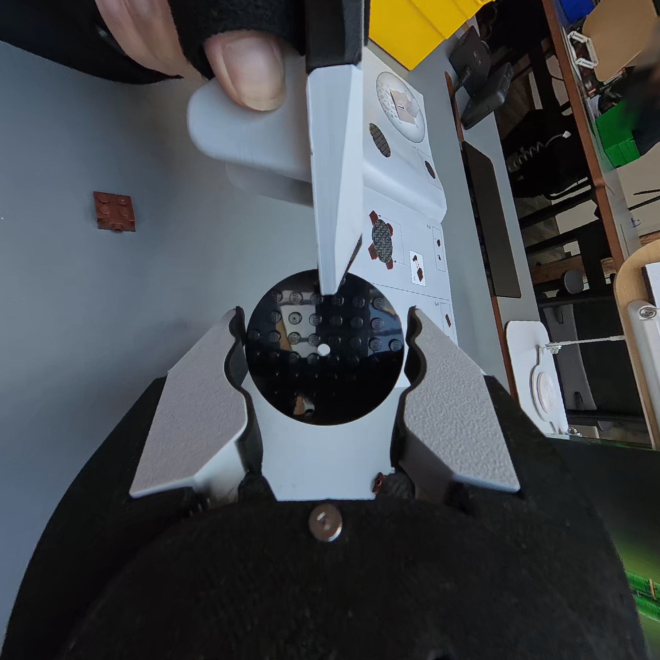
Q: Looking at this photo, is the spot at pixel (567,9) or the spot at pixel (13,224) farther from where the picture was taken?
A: the spot at pixel (567,9)
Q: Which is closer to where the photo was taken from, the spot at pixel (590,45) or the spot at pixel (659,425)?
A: the spot at pixel (659,425)
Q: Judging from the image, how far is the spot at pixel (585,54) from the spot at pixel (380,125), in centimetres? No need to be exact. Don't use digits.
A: two hundred four centimetres
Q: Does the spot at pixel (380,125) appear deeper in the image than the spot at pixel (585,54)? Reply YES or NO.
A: NO
